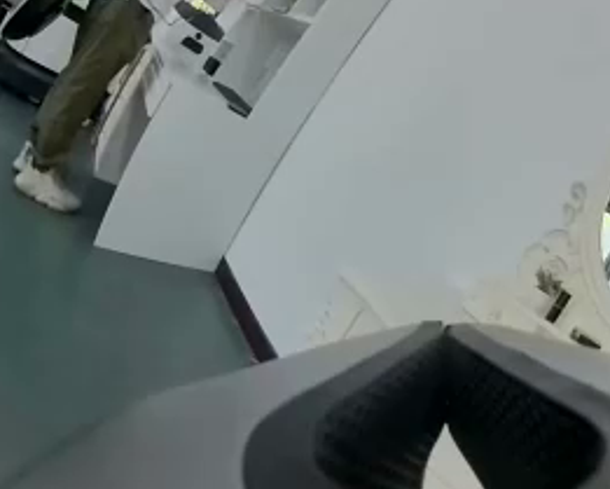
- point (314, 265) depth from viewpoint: 136.4 cm.
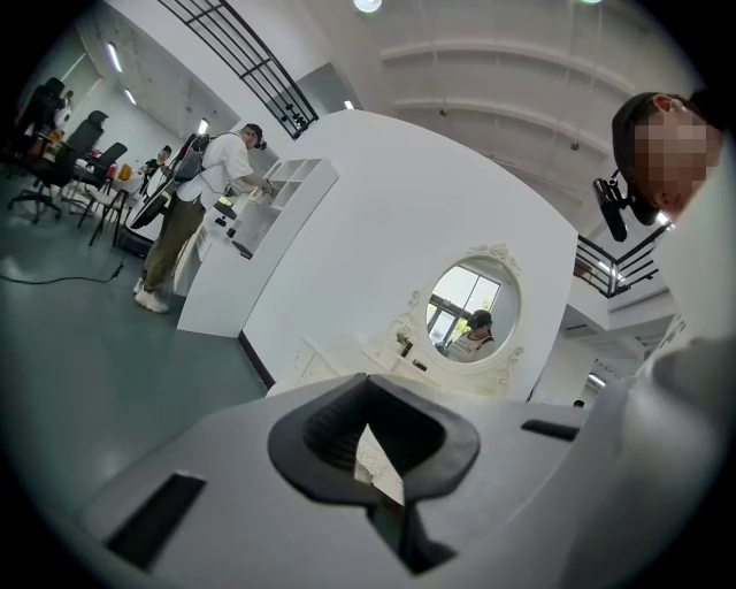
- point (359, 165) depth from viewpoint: 150.7 cm.
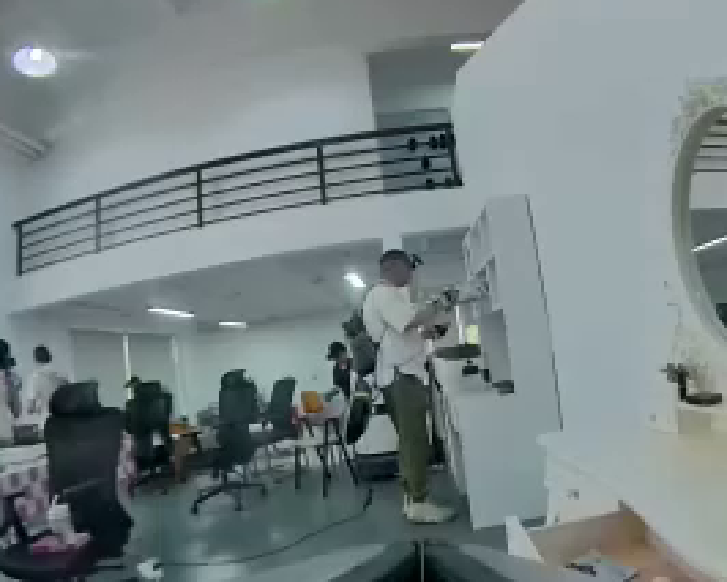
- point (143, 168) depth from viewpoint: 512.8 cm.
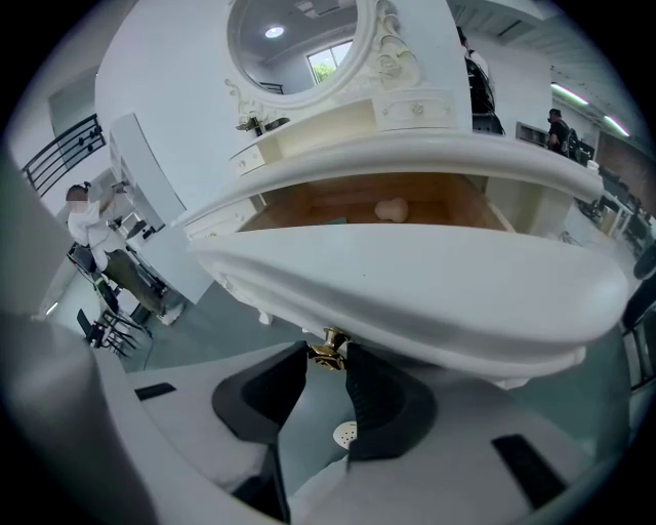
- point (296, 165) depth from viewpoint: 15.0 cm.
